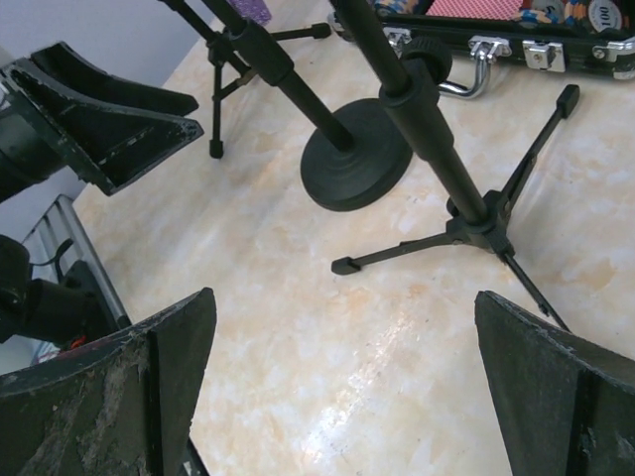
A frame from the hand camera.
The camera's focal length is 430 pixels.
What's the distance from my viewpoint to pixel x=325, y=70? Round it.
It's roughly 18 in from the lens.
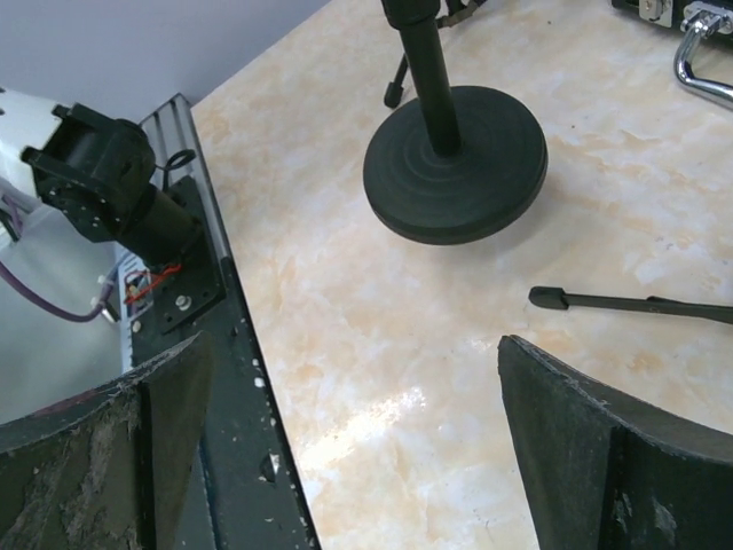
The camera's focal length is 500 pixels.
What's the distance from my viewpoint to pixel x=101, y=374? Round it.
It's roughly 18 in from the lens.
